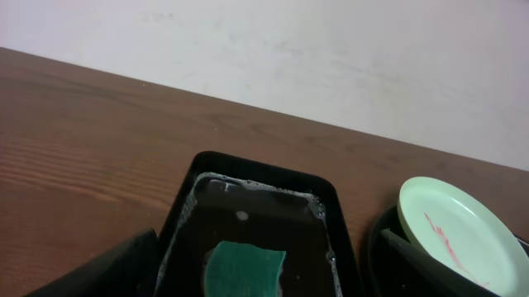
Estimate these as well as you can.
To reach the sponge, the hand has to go left.
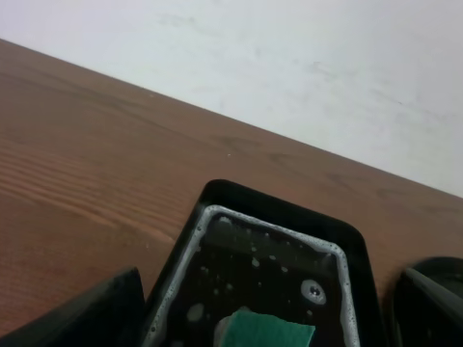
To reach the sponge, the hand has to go left.
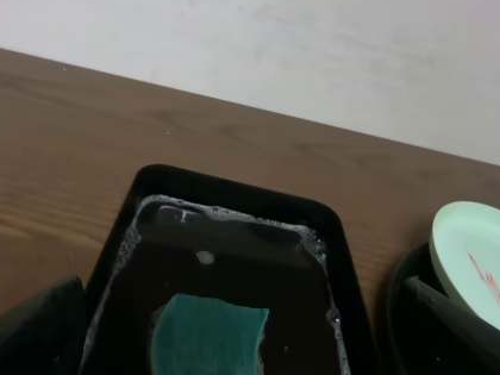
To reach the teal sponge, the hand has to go left.
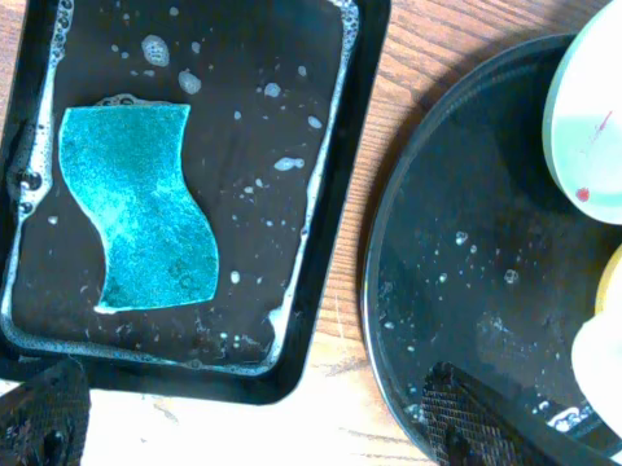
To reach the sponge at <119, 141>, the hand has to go left.
